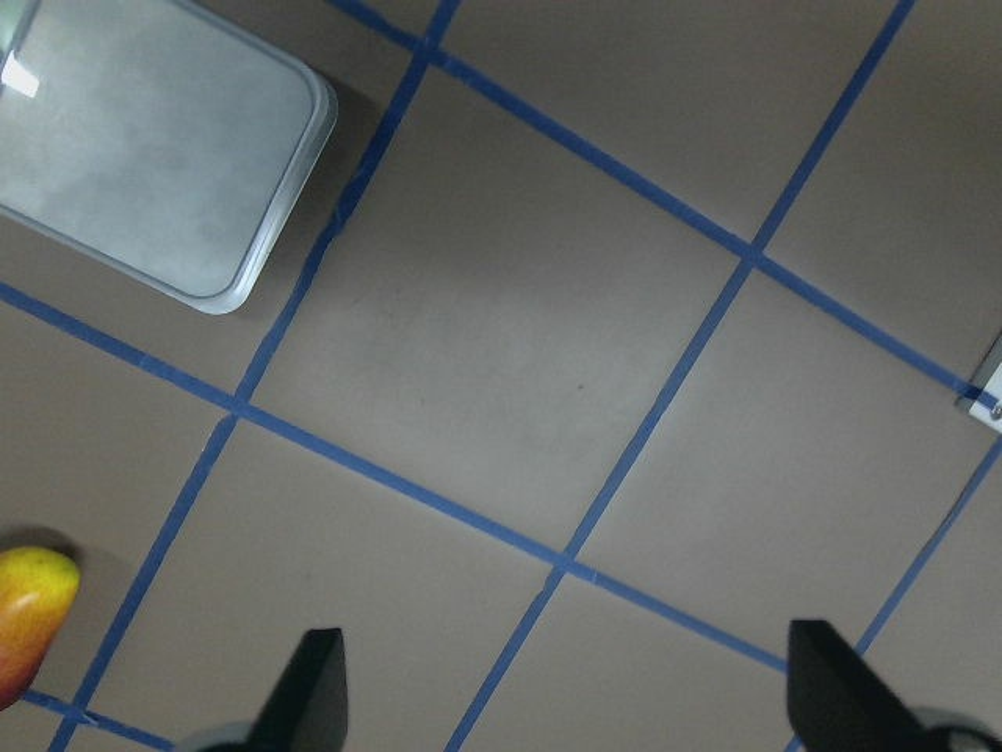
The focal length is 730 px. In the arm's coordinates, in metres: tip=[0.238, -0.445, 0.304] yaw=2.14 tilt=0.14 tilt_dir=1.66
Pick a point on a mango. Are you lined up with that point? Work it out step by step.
Mango: at (39, 578)
Going straight down, the gripper lands at: (470, 387)
Gap right in the image ≈ -0.249 m
Gap up in the image ≈ -0.094 m
Image right, in the arm's axes = (cos(yaw), sin(yaw)) = (cos(2.14), sin(2.14)) = (-0.539, 0.842)
Image up, in the arm's axes = (-sin(yaw), cos(yaw)) = (-0.842, -0.539)
Move = gap right × image right + gap up × image up = -0.249 × (-0.539, 0.842) + (-0.094) × (-0.842, -0.539) = (0.213, -0.159) m
Goal = tip + move = (0.238, -0.445) + (0.213, -0.159) = (0.451, -0.604) m
Length of the move = √(0.213² + (-0.159)²) = 0.266 m
Lined up (within 0.02 m)? 0.266 ≥ 0.02, so no
